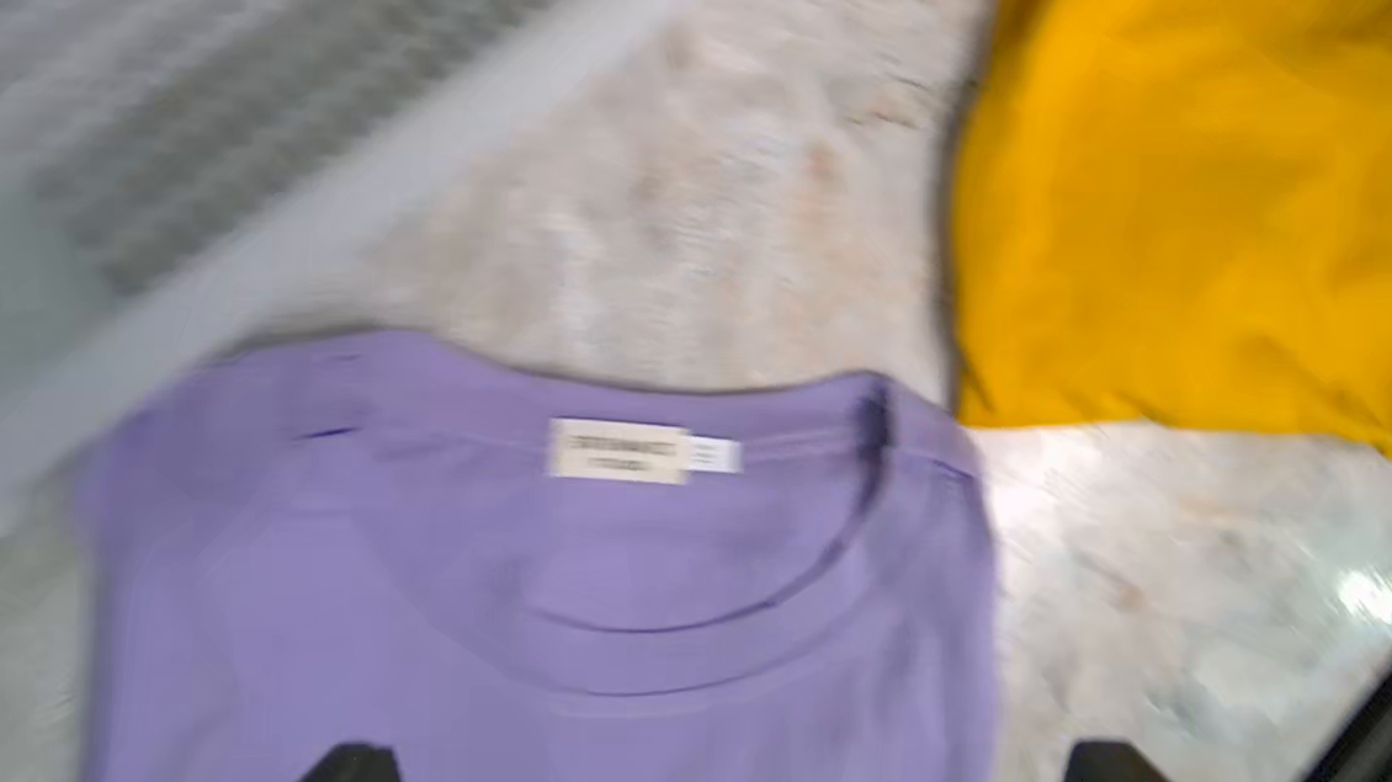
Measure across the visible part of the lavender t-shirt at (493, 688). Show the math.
Real span: about 28.1 cm
Edge pixels: (94, 681), (994, 697)
Span in the image = sqrt((994 - 94)^2 + (697 - 681)^2) = 900 px
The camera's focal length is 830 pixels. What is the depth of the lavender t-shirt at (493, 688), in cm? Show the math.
Depth = focal length * real span / span in the image = 830 * 28.1 / 900 = 25.9 cm
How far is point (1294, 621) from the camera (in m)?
0.312
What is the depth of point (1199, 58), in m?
0.306
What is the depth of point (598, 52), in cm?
16.9
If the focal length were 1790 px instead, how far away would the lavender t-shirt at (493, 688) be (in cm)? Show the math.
Depth = focal length * real span / span in the image = 1790 * 28.1 / 900 = 55.9 cm
